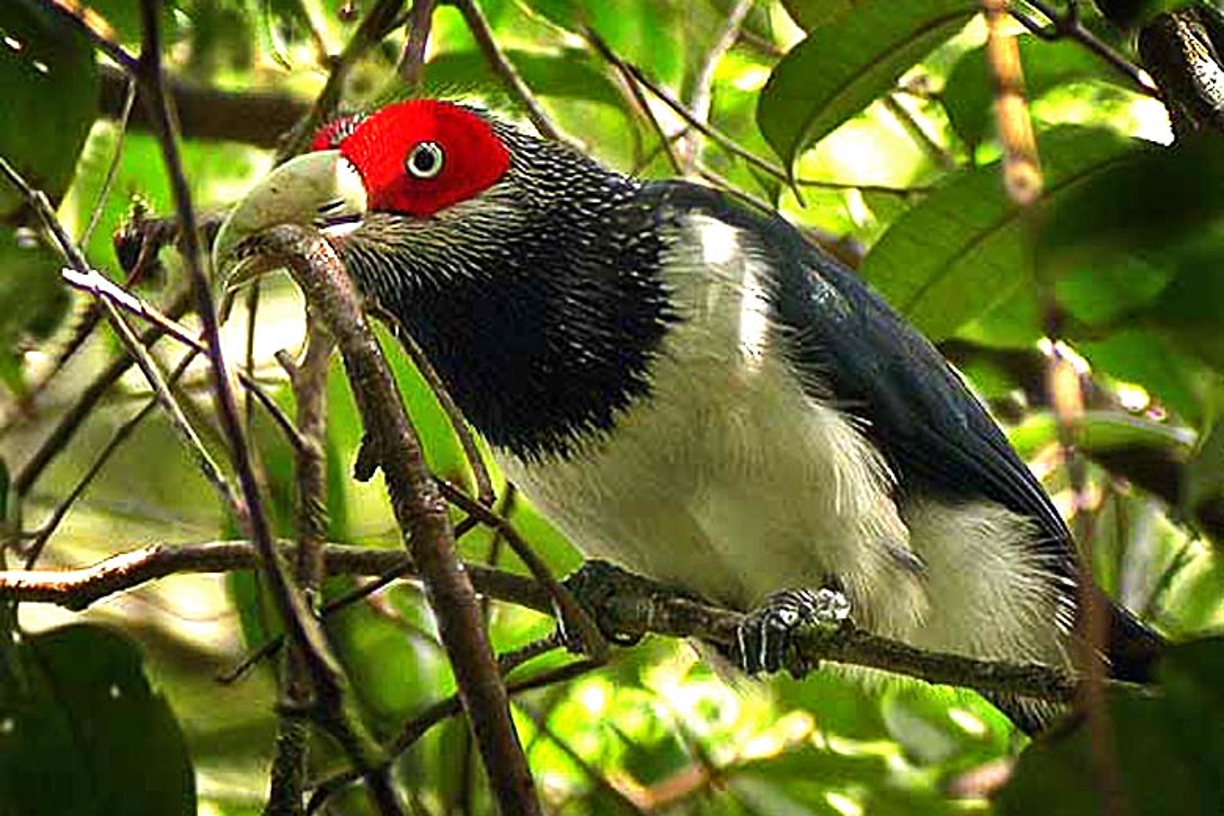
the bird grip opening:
4.0 inches
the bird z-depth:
30.3 inches
